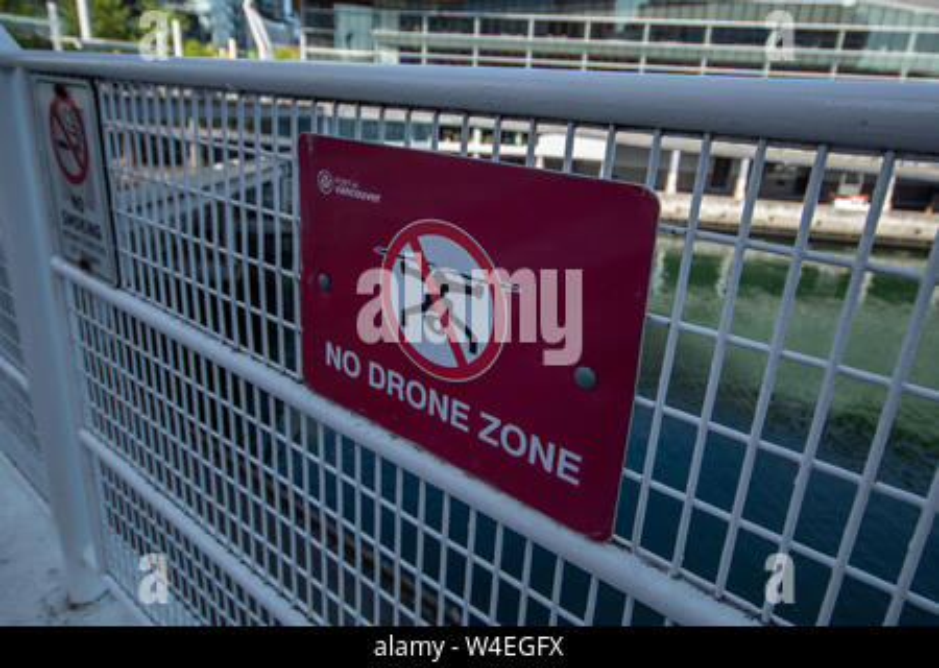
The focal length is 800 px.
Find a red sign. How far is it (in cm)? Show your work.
Position in the image: (478, 312)
Edge pixels: (299, 149), (624, 449)
Size in the image = sqrt((624 - 299)**2 + (449 - 149)**2) = 442 px
Physical size ~ 44.0 cm
Depth = focal length * physical size / size in the image = 800 * 44.0 / 442 = 79.6 cm
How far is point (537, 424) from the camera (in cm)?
78.5
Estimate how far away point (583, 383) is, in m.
0.74
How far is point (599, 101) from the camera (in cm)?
68.7
